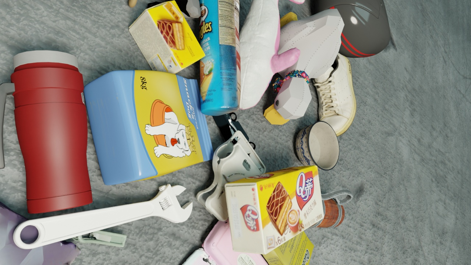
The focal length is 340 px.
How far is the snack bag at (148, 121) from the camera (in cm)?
54.6
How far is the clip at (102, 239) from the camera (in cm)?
48.7
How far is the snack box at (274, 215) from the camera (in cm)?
59.9
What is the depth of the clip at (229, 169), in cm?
60.6
